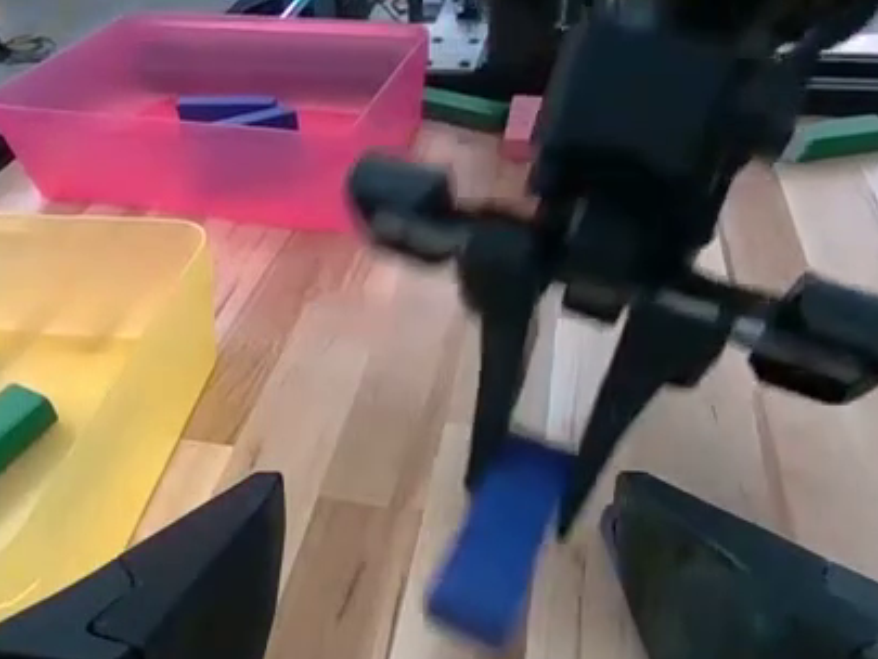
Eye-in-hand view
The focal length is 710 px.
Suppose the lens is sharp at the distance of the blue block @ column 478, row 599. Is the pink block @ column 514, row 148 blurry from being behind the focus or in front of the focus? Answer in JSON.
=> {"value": "behind the focus"}
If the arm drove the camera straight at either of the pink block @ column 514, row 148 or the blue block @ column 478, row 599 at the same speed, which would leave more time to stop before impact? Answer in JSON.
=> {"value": "the pink block"}
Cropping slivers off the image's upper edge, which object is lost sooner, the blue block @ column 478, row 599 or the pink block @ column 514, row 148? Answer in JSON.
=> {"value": "the pink block"}
